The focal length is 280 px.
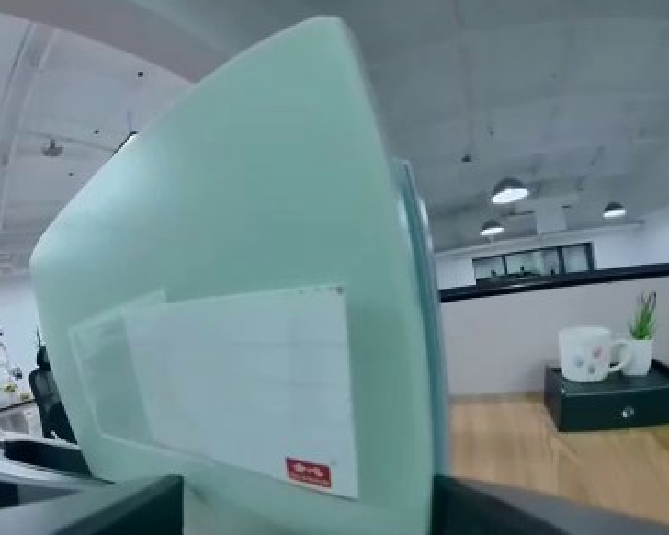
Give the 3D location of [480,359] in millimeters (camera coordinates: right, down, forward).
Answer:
(349, 199, 595)

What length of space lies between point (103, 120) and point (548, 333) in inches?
150.15

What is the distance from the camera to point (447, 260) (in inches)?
229.58

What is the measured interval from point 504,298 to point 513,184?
3.793 meters

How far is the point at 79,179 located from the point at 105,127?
863 mm

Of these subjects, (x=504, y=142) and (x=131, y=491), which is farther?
(x=504, y=142)

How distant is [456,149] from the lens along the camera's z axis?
13.013ft

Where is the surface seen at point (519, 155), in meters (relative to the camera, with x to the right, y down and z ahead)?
(2.798, -1.824, 3.960)

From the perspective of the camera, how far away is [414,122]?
3520mm

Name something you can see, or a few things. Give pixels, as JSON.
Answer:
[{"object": "white label", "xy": [239, 383]}]

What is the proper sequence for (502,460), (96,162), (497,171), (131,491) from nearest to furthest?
(131,491), (502,460), (96,162), (497,171)

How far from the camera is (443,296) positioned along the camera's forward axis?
0.673 meters

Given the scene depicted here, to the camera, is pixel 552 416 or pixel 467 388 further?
pixel 467 388

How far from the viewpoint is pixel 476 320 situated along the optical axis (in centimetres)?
60.9

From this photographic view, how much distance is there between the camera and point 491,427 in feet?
1.387

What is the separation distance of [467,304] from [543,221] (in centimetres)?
590.9

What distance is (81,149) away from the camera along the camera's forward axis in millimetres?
2449

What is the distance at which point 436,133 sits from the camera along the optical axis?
3.693 m
